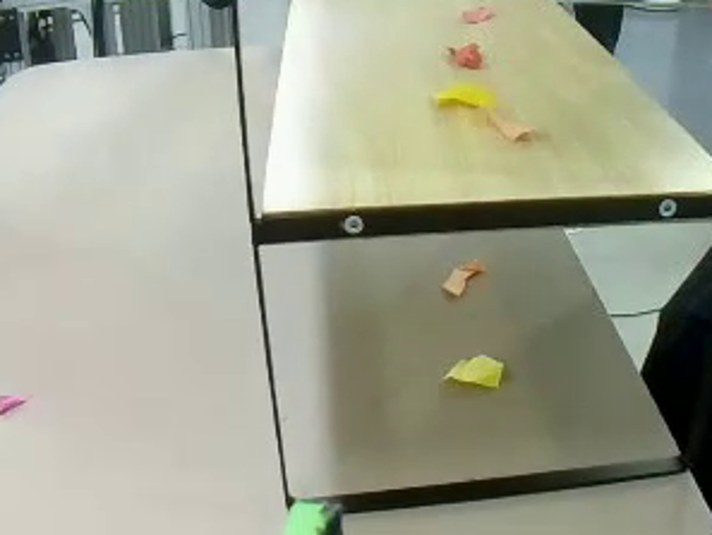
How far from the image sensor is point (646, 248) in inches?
85.56

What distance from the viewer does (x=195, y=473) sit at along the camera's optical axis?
44.6 centimetres

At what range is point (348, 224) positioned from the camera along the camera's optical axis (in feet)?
1.09

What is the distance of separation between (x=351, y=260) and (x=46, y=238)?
25.5 centimetres

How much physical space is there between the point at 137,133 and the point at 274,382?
17.45 inches

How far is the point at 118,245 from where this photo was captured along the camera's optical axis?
661 millimetres

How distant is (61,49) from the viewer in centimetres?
269.4

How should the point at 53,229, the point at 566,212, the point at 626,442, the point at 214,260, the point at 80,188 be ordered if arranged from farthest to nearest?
the point at 80,188
the point at 53,229
the point at 214,260
the point at 626,442
the point at 566,212

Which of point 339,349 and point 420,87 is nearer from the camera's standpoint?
point 420,87

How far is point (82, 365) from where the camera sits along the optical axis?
20.90 inches

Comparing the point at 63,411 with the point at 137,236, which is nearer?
the point at 63,411

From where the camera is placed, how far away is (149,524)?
0.42 m

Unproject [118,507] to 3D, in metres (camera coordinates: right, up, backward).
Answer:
(-0.125, -0.122, -0.426)

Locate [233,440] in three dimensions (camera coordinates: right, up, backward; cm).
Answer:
(-6.9, -9.4, -46.6)

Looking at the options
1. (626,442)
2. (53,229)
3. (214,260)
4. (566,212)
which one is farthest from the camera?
(53,229)

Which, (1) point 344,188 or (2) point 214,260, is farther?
(2) point 214,260

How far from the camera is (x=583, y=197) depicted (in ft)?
1.09

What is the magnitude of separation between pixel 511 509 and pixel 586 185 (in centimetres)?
16.5

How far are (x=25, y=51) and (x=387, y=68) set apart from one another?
2139mm

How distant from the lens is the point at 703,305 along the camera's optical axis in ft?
2.11

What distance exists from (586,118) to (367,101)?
0.365 feet

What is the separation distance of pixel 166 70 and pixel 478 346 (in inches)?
25.80

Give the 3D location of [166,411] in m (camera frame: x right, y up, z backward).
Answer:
(-0.111, -0.082, -0.491)
